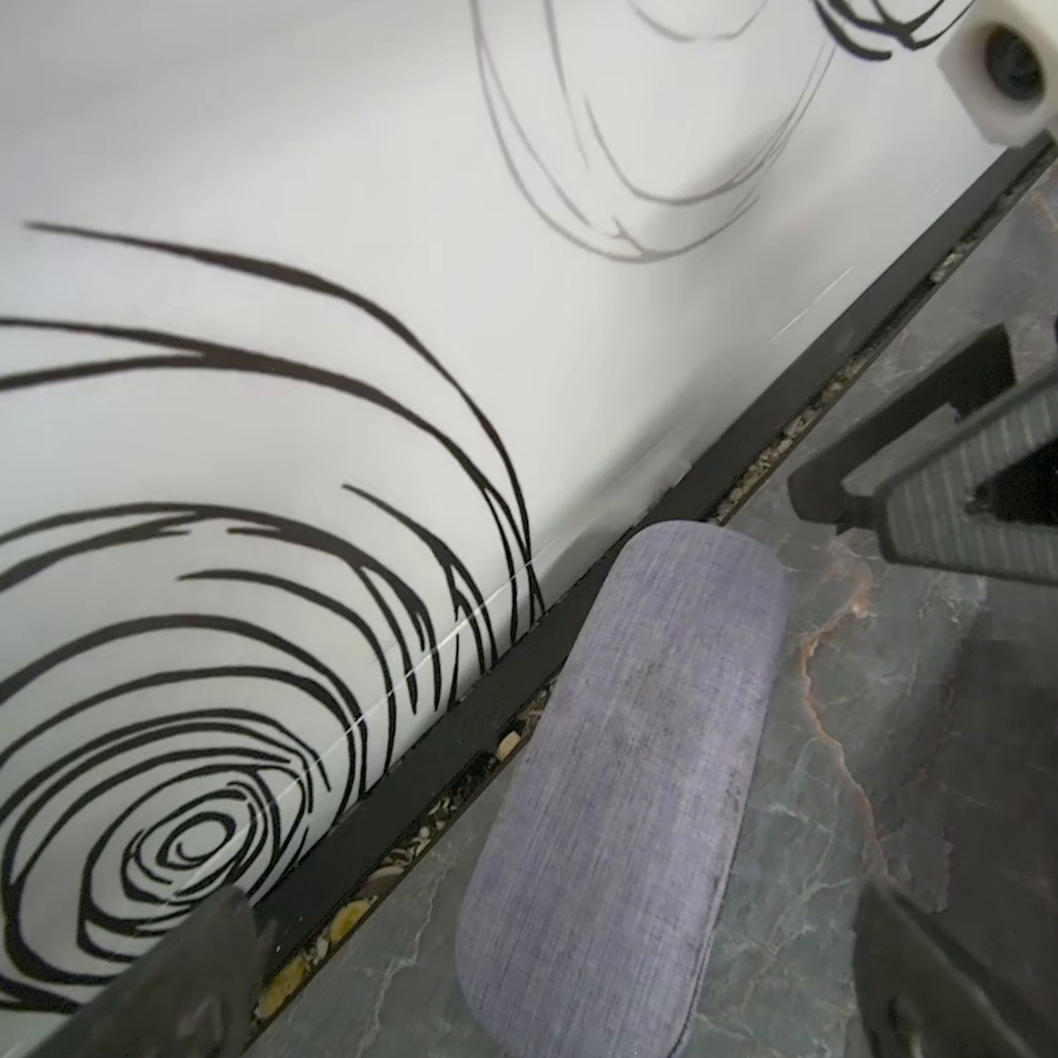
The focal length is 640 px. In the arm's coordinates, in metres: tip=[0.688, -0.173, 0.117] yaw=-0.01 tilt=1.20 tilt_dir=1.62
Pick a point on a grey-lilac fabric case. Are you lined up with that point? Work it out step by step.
Grey-lilac fabric case: at (593, 900)
Where the gripper would land if lowered straight down: (596, 1010)
Offset right in the picture: about 0.001 m
Offset up in the picture: about 0.021 m
Picture right, in the arm's axes = (cos(yaw), sin(yaw)) = (cos(-0.01), sin(-0.01)) = (1.000, -0.010)
Picture up, in the arm's axes = (-sin(yaw), cos(yaw)) = (0.010, 1.000)
Move = offset right * picture right + offset up * picture up = 0.001 * (1.000, -0.010) + 0.021 * (0.010, 1.000) = (0.001, 0.021) m
Target = tip + move = (0.688, -0.173) + (0.001, 0.021) = (0.689, -0.152) m
Distance to move = sqrt(0.001^2 + 0.021^2) = 0.021 m
Lined up (within 0.02 m)? 0.021 >= 0.02, so no
